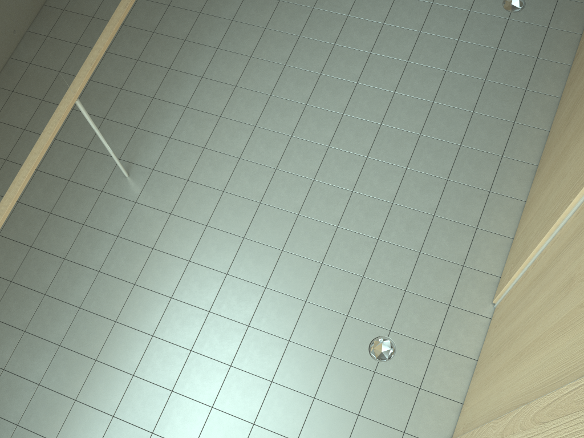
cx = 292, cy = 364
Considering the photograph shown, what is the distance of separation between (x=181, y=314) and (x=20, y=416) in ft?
4.54

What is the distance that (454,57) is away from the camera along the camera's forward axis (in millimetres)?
3971

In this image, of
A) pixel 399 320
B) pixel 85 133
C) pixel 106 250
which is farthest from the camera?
pixel 85 133

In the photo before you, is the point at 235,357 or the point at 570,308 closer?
the point at 570,308

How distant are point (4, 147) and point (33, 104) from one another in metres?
0.48

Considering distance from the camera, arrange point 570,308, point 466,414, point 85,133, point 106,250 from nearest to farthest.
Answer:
point 570,308 < point 466,414 < point 106,250 < point 85,133

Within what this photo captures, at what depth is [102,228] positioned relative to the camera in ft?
12.7

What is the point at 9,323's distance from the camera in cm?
374

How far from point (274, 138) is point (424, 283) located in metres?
1.72

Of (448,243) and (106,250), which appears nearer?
(448,243)

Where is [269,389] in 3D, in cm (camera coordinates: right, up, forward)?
(-16, -18, 340)

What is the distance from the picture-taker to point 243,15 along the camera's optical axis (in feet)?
14.1

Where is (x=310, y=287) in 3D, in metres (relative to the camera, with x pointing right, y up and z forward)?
(0.14, 0.57, 3.57)

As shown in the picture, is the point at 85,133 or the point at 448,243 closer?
the point at 448,243

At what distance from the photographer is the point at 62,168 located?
4069 mm

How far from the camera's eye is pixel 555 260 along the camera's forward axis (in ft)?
7.38

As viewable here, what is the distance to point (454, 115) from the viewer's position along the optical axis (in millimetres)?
3829

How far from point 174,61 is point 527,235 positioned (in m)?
3.34

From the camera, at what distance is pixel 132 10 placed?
4.45 metres

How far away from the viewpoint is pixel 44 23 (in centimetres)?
452

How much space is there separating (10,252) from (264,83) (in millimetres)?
2519

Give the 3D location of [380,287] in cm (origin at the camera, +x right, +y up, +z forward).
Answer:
(64, 55, 352)

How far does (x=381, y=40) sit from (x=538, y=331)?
10.7ft
